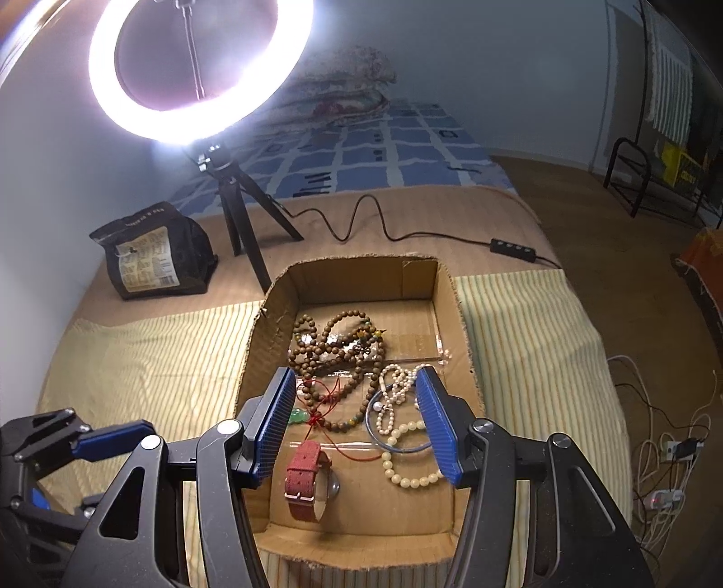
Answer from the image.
Q: What's the z-distance of the inline switch at x=513, y=247 from the camera?
A: 33.5 cm
Q: What's the z-distance of the pale printed label at x=154, y=258 from the camera?
A: 35.2 cm
Q: What's the z-distance of the open cardboard box at x=362, y=276 from the camera?
A: 29.0 cm
Q: What's the z-distance of the point at x=533, y=120 from the camera?
A: 110.0 cm
Q: What's the z-distance of the point at x=386, y=484 from the camera?
A: 18.9 cm
Q: What's the z-distance of the red-strapped watch at x=305, y=475 from the camera?
A: 15.2 cm
Q: Straight-line distance, the open cardboard box at x=362, y=276 to the pale printed label at x=154, y=258?
A: 33.2 cm
